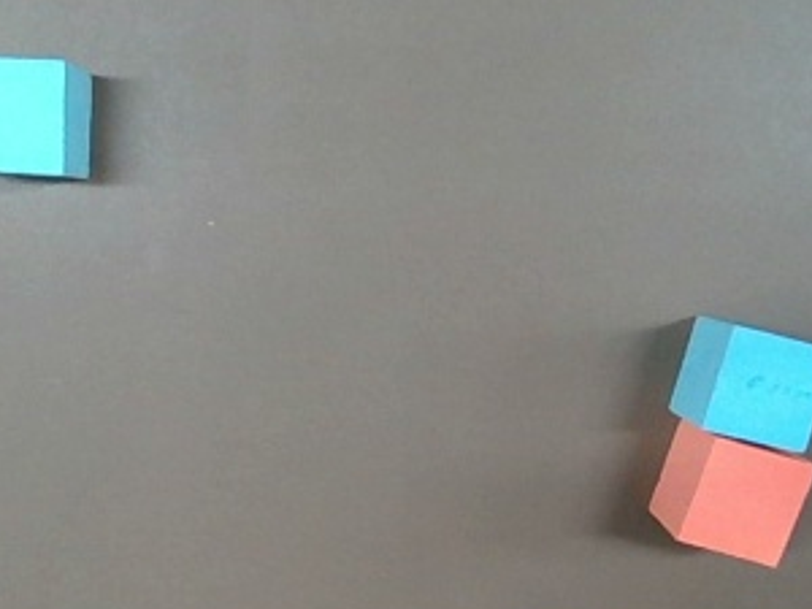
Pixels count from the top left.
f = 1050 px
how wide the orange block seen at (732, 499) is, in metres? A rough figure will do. 0.08 m
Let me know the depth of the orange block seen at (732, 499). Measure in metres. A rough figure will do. 0.58 m
